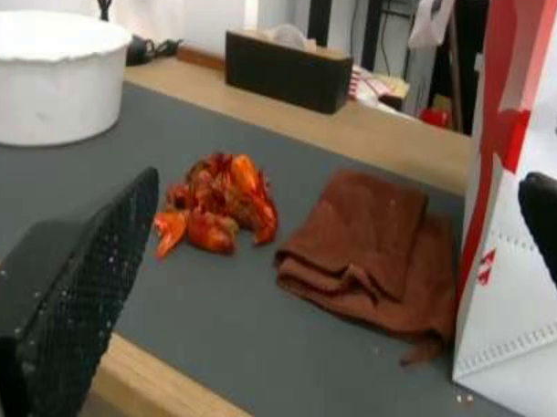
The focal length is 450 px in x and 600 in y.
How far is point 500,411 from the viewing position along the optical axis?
31.5 cm

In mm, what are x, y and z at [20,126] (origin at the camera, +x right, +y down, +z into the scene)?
(-312, -75, 548)

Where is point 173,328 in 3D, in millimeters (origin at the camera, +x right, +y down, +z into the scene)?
(-79, 68, 345)

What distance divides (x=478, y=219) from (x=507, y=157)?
58 millimetres

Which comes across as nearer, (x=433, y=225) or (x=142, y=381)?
(x=142, y=381)

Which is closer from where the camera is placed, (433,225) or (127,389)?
(127,389)

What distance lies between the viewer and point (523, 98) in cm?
25.4

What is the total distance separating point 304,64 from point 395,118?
203 millimetres

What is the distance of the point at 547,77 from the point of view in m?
0.247

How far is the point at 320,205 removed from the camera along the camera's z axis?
0.488 metres

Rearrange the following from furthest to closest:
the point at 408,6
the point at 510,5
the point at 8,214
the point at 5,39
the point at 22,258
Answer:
the point at 408,6 > the point at 5,39 > the point at 8,214 > the point at 510,5 > the point at 22,258

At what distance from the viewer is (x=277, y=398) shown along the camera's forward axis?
0.304 metres

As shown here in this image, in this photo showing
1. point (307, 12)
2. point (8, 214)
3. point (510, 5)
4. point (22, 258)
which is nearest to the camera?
point (22, 258)

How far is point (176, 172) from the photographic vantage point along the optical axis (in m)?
0.553

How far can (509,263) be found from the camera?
0.284 metres

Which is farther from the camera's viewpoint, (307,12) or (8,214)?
(307,12)

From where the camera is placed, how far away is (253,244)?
44.6 cm

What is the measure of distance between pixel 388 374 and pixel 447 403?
43 millimetres

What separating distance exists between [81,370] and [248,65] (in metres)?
0.801

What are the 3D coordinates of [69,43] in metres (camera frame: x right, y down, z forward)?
(-0.331, -0.198, 0.709)

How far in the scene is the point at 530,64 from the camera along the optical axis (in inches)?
9.81

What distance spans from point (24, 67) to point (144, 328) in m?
0.321

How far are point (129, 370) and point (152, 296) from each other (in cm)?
6.7
